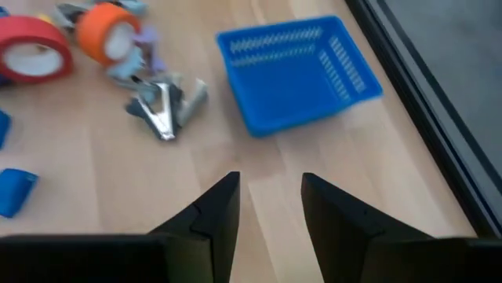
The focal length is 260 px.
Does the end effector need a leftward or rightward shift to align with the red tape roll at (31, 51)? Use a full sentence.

To center on the red tape roll at (31, 51), the arm must translate left.

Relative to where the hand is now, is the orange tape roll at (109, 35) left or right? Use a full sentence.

Measured against the claw, the orange tape roll at (109, 35) lies left.

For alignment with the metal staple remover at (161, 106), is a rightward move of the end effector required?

no

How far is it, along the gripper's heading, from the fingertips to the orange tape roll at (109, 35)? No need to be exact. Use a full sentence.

Moving straight along its axis, the tool tip reaches the level of the orange tape roll at (109, 35) after 17 cm.

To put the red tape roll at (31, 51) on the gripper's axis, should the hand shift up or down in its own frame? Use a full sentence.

For pointing at the red tape roll at (31, 51), the required vertical shift in gripper coordinates is up.

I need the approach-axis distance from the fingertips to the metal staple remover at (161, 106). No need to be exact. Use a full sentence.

The gripper's remaining advance to be level with the metal staple remover at (161, 106) is 18 cm.

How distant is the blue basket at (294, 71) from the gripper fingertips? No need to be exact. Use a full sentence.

The blue basket at (294, 71) is located 25 cm from the end effector's fingertips.

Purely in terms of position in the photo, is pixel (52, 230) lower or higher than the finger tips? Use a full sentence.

In the photo, pixel (52, 230) appears lower than the finger tips.

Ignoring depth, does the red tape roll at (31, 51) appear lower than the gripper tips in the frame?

No.

